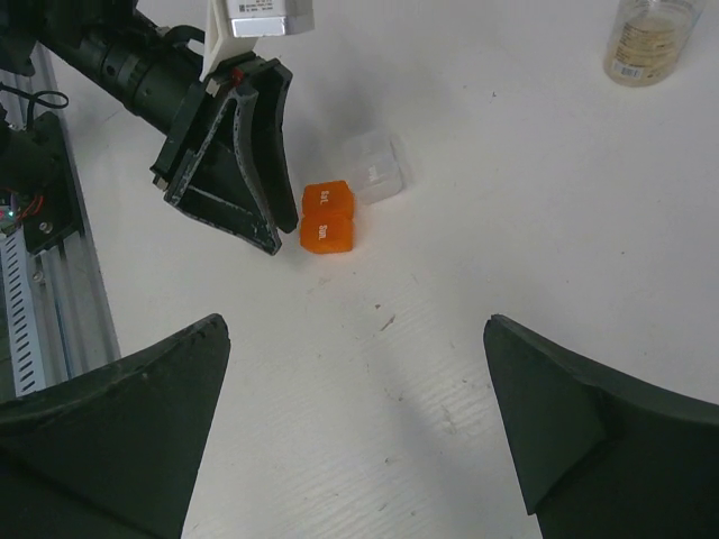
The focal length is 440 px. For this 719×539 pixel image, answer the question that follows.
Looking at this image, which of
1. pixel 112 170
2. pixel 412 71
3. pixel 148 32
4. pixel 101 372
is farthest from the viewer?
pixel 112 170

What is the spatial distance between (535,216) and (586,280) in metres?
0.060

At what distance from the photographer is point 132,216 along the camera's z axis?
459 millimetres

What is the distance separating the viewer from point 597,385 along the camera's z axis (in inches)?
3.38

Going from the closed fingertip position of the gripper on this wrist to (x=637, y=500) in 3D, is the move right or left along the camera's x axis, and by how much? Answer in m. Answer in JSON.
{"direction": "right", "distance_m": 0.046}

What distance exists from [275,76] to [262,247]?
0.401ft

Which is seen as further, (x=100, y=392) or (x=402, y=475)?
(x=402, y=475)

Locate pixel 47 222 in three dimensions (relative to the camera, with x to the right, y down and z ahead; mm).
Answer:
(-349, -55, 481)

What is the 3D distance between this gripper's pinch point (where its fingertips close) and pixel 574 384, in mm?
76

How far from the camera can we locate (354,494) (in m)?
0.305

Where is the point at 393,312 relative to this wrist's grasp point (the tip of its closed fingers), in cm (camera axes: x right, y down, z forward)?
(2.7, 1.3, 19.0)

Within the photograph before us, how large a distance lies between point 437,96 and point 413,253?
0.152 metres

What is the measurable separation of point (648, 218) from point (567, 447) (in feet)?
0.912

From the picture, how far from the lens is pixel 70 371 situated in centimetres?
42.0

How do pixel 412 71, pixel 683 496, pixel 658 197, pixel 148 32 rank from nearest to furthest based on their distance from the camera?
pixel 683 496 < pixel 148 32 < pixel 658 197 < pixel 412 71

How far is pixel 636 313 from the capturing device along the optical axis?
0.289m

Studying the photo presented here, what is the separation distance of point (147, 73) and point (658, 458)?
314 millimetres

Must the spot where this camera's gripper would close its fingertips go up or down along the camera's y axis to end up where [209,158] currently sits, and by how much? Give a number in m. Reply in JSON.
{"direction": "up", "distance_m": 0.092}

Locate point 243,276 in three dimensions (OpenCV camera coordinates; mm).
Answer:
(-106, 4, 391)

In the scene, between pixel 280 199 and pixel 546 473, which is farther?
pixel 280 199

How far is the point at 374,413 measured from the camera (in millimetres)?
319

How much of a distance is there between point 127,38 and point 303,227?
172 mm

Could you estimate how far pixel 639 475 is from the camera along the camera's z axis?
68 millimetres

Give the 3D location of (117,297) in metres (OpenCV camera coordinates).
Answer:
(-0.241, 0.024, 0.429)

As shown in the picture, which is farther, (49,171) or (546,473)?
(49,171)

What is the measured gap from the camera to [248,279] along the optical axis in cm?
38.9

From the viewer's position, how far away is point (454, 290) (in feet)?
1.085
